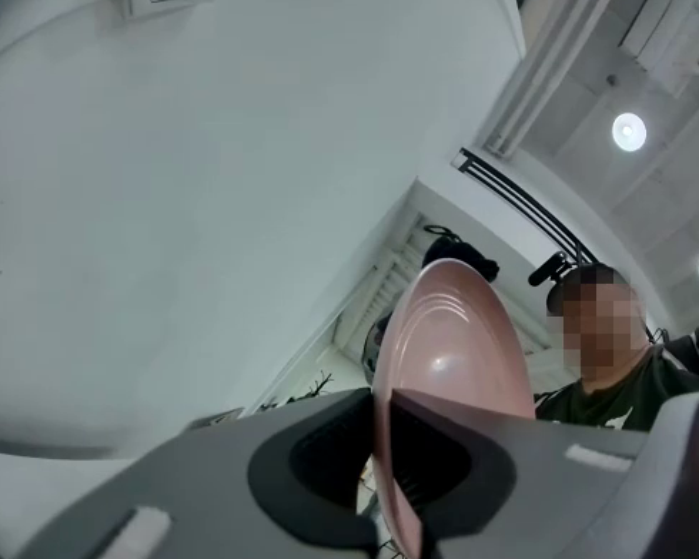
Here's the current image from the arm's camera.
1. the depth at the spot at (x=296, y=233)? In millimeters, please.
586 millimeters
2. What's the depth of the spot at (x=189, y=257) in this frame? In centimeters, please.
33.7 centimeters
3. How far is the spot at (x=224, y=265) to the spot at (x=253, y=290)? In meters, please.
0.154 meters
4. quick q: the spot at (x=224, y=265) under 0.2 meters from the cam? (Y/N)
N
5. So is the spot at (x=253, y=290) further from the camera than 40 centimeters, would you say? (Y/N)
Y
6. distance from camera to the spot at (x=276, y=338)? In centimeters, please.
90.9 centimeters
